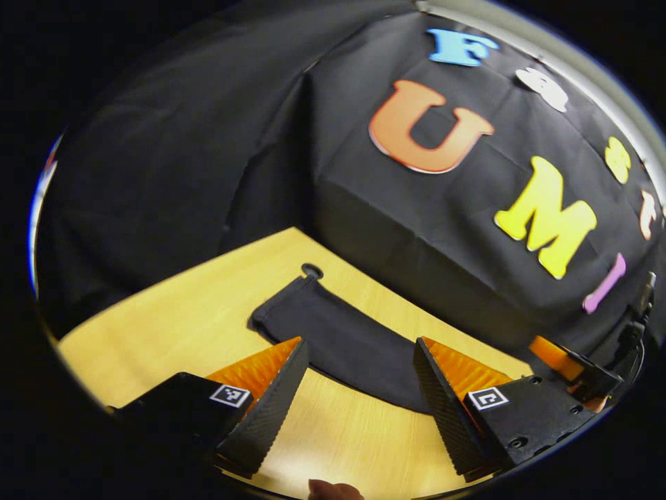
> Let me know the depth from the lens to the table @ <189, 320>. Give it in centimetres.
22.1 centimetres
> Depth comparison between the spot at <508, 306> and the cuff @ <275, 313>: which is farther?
the spot at <508, 306>
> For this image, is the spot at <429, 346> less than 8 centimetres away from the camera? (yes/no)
no
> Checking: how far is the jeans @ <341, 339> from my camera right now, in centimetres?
31.8 centimetres
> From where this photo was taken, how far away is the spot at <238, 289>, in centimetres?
31.7 centimetres
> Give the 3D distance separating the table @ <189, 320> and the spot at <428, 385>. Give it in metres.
0.265 metres
